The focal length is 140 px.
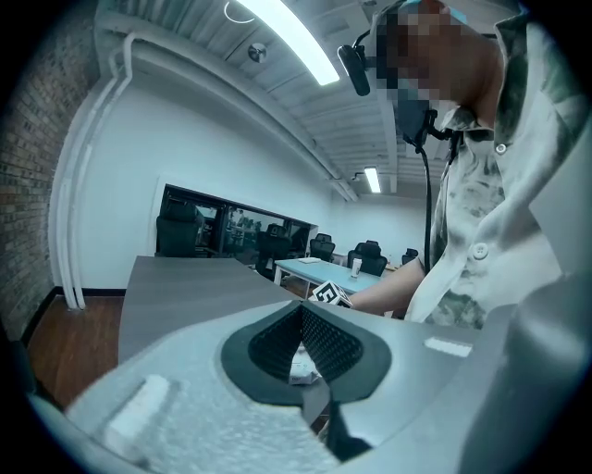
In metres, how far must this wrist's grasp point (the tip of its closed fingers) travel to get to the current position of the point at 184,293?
0.672

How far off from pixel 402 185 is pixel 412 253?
179.3cm

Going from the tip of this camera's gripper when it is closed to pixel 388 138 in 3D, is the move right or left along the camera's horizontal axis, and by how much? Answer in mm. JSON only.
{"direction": "right", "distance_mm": 1251}

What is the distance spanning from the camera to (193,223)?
1.384 metres

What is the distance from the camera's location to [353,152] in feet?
8.141

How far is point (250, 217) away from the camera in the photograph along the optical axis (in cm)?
230.6

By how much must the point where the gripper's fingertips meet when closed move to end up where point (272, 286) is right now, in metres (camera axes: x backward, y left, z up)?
(-0.713, 0.160, -0.268)

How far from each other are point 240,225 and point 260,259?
0.690 meters

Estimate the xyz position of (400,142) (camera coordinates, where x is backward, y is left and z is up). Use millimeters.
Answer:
(-1773, -1730, 1556)

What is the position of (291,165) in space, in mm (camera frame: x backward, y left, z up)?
(-2640, 105, 1397)

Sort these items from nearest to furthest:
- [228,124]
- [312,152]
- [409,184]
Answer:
[228,124]
[312,152]
[409,184]

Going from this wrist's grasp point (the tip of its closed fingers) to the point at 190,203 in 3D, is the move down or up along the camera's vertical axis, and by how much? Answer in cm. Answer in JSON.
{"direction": "up", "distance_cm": 45.6}

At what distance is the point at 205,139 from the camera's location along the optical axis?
1.359 meters

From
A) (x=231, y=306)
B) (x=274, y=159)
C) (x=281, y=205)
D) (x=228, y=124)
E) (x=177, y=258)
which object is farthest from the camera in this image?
(x=281, y=205)

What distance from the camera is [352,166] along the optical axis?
9.921 ft

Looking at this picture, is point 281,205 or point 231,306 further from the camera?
point 281,205

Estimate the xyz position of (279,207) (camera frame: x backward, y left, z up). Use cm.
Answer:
(-263.0, 33.0, 51.2)

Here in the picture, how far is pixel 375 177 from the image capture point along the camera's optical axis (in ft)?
7.327

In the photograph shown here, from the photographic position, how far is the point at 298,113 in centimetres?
175.8

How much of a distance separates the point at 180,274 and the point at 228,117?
2056 millimetres

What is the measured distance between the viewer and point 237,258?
2288 mm

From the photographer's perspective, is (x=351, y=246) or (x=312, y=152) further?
(x=351, y=246)

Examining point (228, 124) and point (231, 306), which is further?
point (228, 124)

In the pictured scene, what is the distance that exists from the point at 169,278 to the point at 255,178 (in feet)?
6.225

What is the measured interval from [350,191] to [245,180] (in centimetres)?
258.1

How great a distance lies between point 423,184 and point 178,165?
16.057 feet

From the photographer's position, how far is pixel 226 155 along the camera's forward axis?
1628 millimetres
